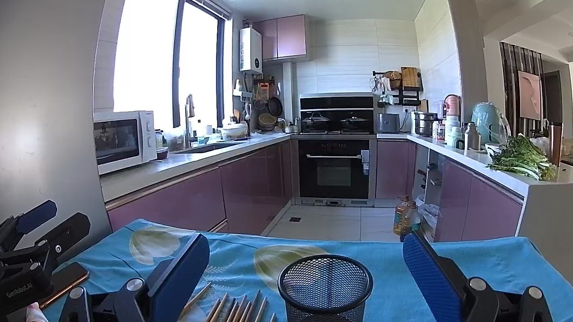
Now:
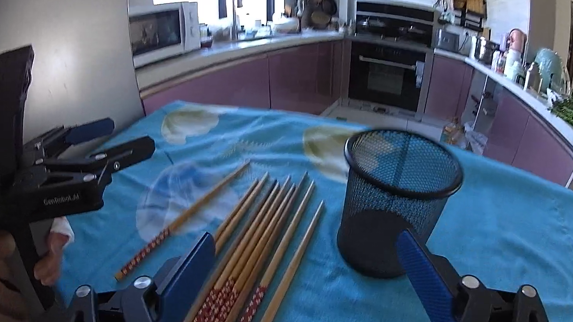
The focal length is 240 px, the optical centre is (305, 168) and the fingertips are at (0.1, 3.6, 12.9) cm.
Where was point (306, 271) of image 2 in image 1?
out of view
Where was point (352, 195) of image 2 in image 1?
[288, 312]
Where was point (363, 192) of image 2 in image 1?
[297, 313]
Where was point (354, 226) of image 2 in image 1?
out of view
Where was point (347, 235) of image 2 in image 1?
out of view
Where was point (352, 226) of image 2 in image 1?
out of view
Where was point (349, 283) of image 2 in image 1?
out of view
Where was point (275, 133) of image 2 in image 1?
[230, 256]
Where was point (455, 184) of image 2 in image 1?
[365, 292]
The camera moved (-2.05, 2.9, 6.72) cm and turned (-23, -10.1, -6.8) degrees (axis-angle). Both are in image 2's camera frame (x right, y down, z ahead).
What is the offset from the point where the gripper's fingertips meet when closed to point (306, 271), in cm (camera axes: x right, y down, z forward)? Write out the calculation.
Match in image 1: out of view, so can't triangulate
Depth: about 18.6 cm
Right of the camera: about 0.1 cm
Down from the camera: about 8.5 cm
Offset = (right, down, depth) - fingertips = (0.1, 8.5, 18.6) - (0.1, 3.6, 12.9) = (0.0, 4.9, 5.7) cm
Would the fingertips close on that exact spot? no
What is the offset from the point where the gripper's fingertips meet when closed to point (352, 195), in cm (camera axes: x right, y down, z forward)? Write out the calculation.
Match in image 1: (288, 312)
Lens distortion: too large to triangulate
Depth: about 17.0 cm
Right of the camera = (x - centre x) * depth / focal length = (352 - 305) * 17.0 / 240 = 3.3 cm
Down from the camera = (y - centre y) * depth / focal length = (195 - 168) * 17.0 / 240 = 1.9 cm
Offset = (right, down, depth) - fingertips = (3.3, 1.9, 17.0) - (0.1, 3.6, 12.9) = (3.2, -1.7, 4.1) cm
Would the fingertips close on that exact spot? no
